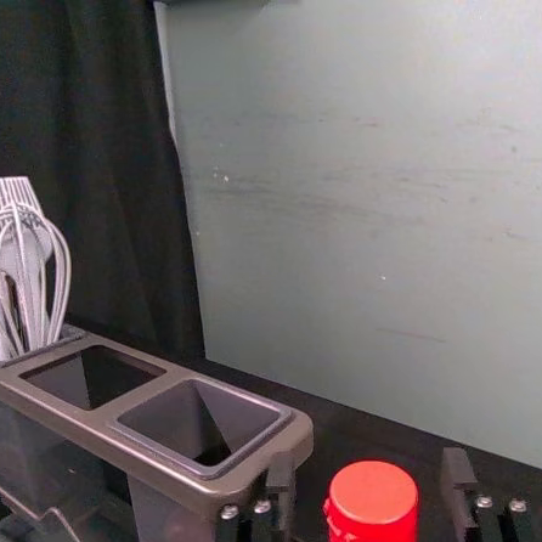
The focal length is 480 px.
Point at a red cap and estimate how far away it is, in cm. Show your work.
Location: (372, 514)
Opposite edges: (326, 519), (418, 511)
Apparent size = sqrt((418 - 326)^2 + (519 - 511)^2) = 92 px
Actual size ≈ 2.9 cm
Depth = focal length * actual size / apparent size = 480 * 2.9 / 92 = 15.1 cm
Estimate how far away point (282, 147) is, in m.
0.796
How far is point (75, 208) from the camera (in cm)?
83.8
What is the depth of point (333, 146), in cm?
75.1
